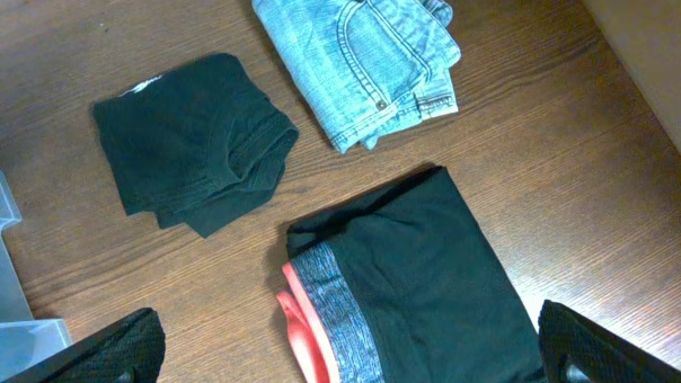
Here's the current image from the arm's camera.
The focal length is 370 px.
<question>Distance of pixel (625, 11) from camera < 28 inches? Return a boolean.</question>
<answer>true</answer>
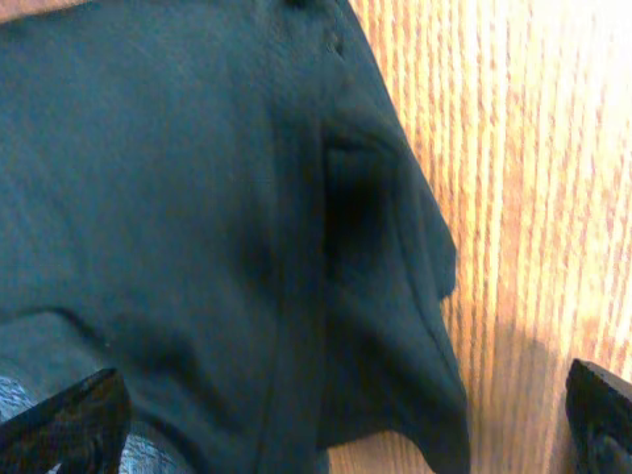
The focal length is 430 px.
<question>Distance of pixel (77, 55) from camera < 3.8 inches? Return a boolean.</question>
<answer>false</answer>
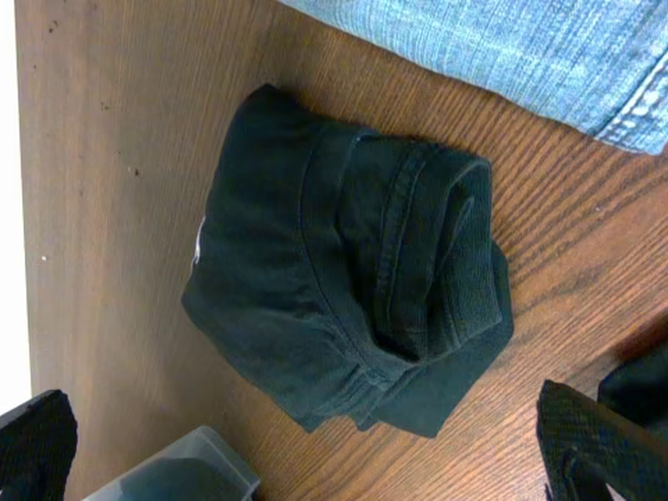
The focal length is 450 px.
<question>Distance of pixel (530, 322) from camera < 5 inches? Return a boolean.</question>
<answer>false</answer>
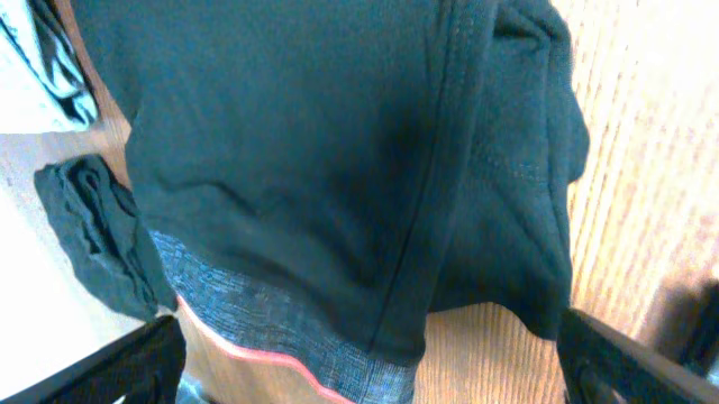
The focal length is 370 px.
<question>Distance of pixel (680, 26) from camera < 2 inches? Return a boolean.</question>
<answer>false</answer>
